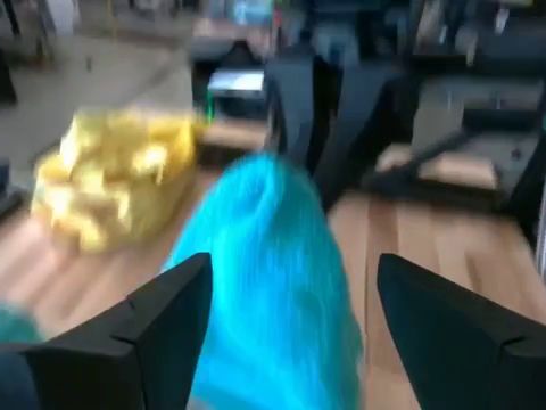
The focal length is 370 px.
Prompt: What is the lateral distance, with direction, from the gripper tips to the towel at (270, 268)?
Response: Left by 9 millimetres

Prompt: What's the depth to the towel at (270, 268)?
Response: 130 millimetres

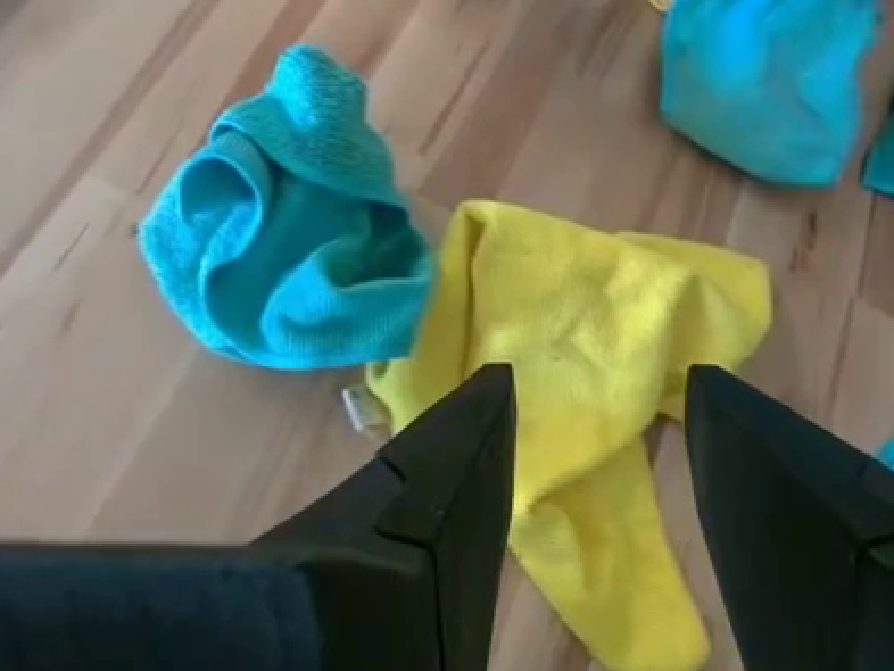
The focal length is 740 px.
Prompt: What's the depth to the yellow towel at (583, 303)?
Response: 345 millimetres

